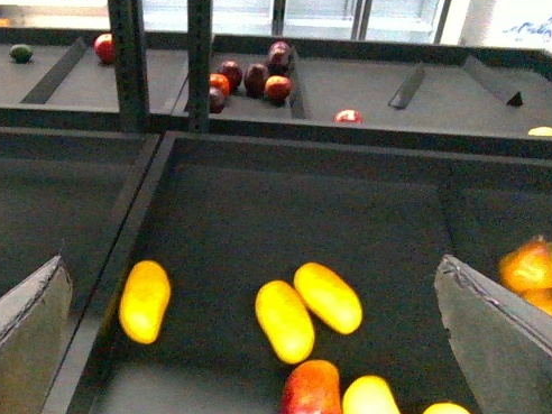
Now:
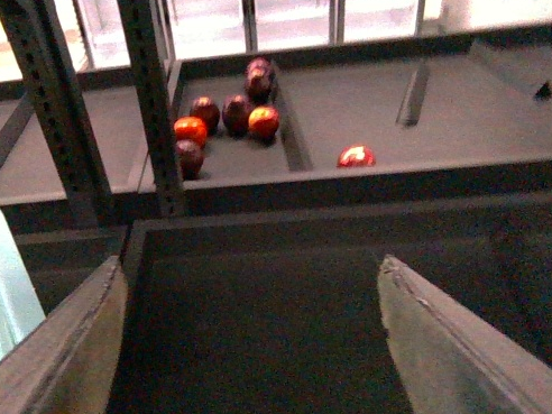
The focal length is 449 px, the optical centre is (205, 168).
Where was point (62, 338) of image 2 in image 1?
on the gripper
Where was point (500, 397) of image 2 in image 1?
on the gripper
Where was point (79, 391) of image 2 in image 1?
on the gripper
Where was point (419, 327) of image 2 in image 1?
on the gripper
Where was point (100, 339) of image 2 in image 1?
on the gripper
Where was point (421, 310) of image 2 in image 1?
on the gripper
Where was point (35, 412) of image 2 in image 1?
on the gripper
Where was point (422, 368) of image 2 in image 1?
on the gripper
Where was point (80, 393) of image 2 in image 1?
on the gripper
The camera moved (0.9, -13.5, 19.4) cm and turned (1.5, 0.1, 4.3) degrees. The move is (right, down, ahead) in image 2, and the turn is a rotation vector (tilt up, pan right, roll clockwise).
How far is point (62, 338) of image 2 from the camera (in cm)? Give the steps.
In image 1: it moves with the camera, so can't triangulate
Depth ≈ 7.1 cm
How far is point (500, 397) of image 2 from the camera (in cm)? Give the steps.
In image 1: it moves with the camera, so can't triangulate
Depth ≈ 6.3 cm
